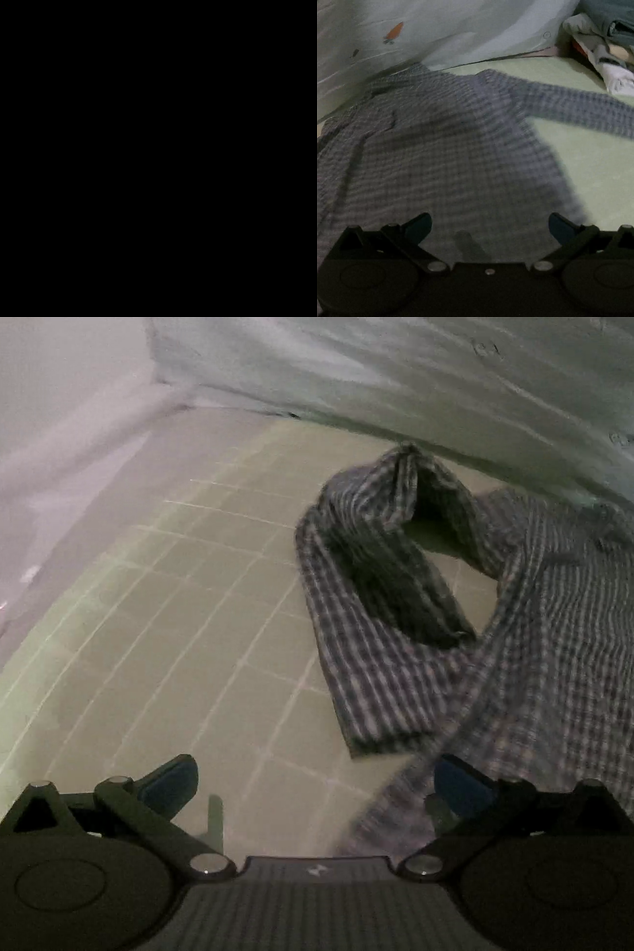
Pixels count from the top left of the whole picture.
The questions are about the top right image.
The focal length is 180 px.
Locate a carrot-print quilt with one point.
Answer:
(395,31)

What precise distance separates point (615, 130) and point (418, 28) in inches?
19.36

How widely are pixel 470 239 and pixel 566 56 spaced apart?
0.671 m

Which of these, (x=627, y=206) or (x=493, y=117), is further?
(x=493, y=117)

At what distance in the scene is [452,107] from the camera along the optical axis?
304 mm

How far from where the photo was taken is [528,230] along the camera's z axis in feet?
0.531

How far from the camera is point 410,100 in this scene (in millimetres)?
365

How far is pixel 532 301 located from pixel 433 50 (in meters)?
0.540

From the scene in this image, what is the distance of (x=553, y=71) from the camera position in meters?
0.429

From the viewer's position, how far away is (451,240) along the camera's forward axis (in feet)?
0.546

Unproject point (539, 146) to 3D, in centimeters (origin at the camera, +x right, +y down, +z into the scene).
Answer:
(8.6, -1.7, 23.4)

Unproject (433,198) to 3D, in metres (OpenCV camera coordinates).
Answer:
(-0.049, 0.046, 0.204)

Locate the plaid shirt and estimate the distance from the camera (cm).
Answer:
(444, 151), 25.5 cm

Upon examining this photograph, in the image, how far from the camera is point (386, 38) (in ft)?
1.150

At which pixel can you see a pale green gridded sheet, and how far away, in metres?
(609, 185), 0.178 metres

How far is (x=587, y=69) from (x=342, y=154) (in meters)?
0.681

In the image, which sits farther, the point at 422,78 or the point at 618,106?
the point at 422,78

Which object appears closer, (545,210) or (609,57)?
(545,210)

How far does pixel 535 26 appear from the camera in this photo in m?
0.424

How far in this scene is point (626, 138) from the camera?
0.226 meters
